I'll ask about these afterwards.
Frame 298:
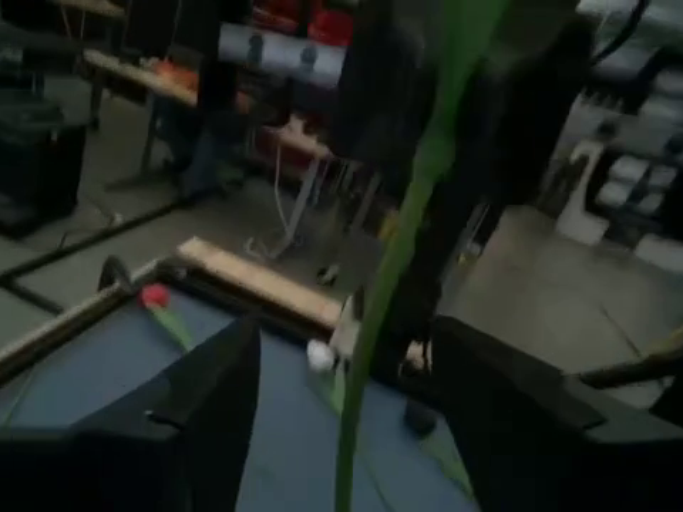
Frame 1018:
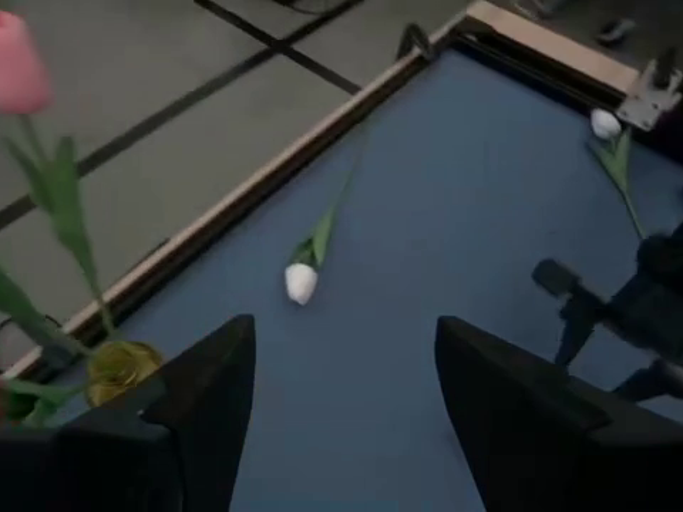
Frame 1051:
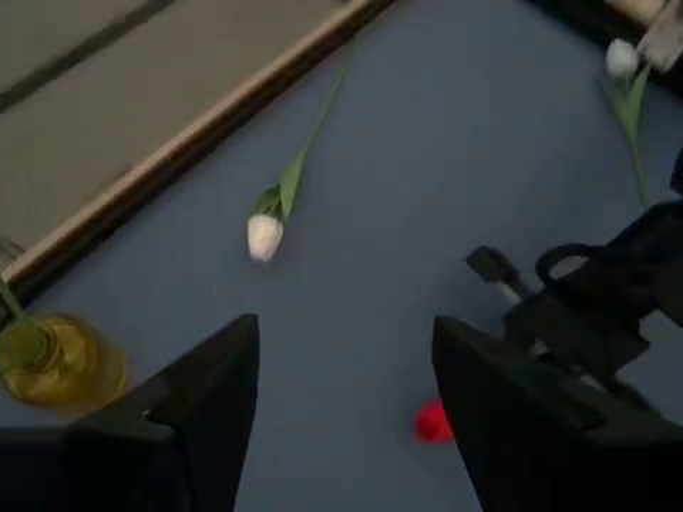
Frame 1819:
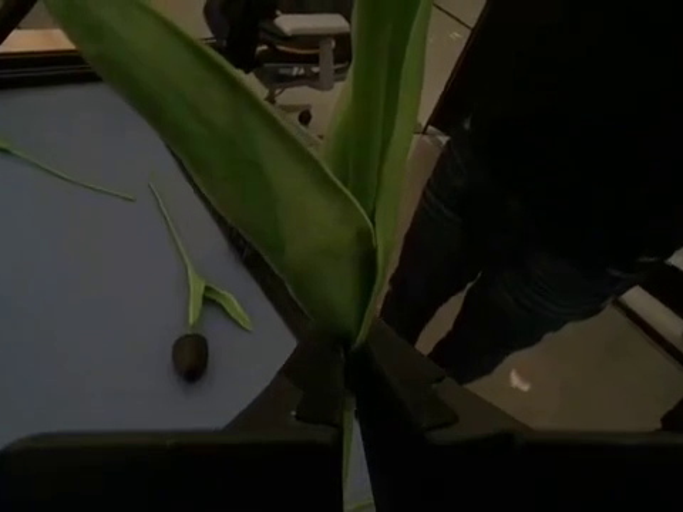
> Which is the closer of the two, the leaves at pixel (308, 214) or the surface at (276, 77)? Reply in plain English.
Between the surface at (276, 77) and the leaves at pixel (308, 214), the nearer to the camera turns out to be the leaves at pixel (308, 214).
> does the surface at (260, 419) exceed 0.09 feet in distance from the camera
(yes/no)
yes
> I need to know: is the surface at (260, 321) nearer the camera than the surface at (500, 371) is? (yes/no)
yes
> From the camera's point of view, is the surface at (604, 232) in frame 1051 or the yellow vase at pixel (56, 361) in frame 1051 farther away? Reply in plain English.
Between the yellow vase at pixel (56, 361) in frame 1051 and the surface at (604, 232) in frame 1051, the one lying at greater depth is the surface at (604, 232) in frame 1051.
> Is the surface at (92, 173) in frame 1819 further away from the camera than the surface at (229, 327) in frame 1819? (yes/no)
yes
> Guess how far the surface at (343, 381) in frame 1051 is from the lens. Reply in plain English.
Judging by eye, the surface at (343, 381) in frame 1051 is 1.3 feet from the camera.
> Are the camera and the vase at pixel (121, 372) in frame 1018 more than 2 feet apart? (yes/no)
no
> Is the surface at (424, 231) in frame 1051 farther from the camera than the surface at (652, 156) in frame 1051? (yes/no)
no
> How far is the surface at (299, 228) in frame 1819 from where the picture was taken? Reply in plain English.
Along the camera's viewing axis, the surface at (299, 228) in frame 1819 is 0.3 feet out.
